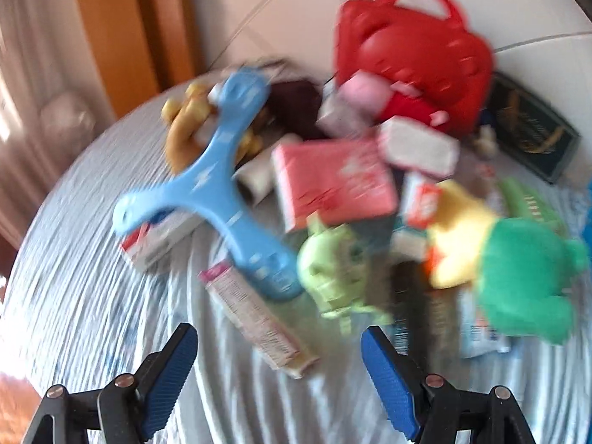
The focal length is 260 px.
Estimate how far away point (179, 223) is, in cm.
27.0
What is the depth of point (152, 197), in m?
0.275
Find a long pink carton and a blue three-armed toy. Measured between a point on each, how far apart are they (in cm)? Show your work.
Long pink carton: at (261, 321), depth ≈ 21.7 cm
Blue three-armed toy: at (216, 192), depth ≈ 26.3 cm
Gap across the image ≈ 13.1 cm
Depth gap = 26.3 - 21.7 = 4.6 cm
Distance = √(gap across the image² + depth gap²) = √(13.1² + 4.6²) = 13.9 cm
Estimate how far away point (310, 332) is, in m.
0.225
